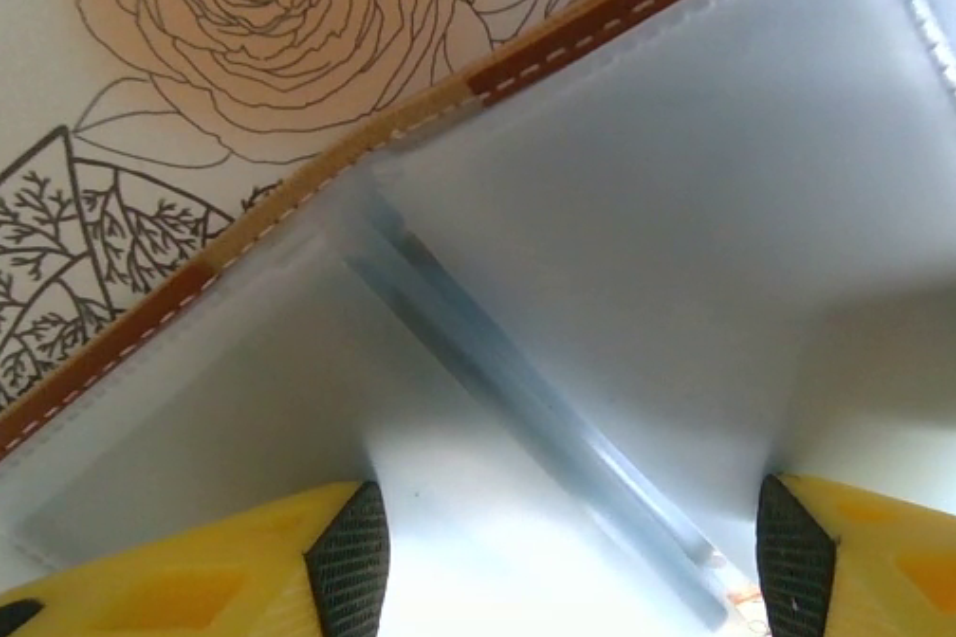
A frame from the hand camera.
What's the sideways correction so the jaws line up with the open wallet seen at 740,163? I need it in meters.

right by 0.016

